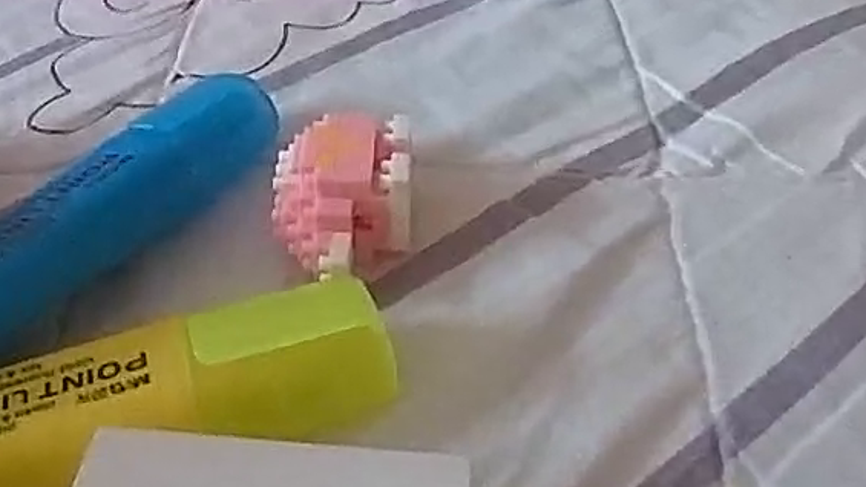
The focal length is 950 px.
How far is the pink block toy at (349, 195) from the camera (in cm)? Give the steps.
Real span ≈ 2.3 cm
Edge pixels: (275, 195), (410, 195)
Span in the image = 410 − 275 = 135 px
Distance = focal length × real span / span in the image = 950 × 2.3 / 135 = 16.2 cm
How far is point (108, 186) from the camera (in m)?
0.162
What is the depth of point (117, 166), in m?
0.165
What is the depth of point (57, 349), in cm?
15.6
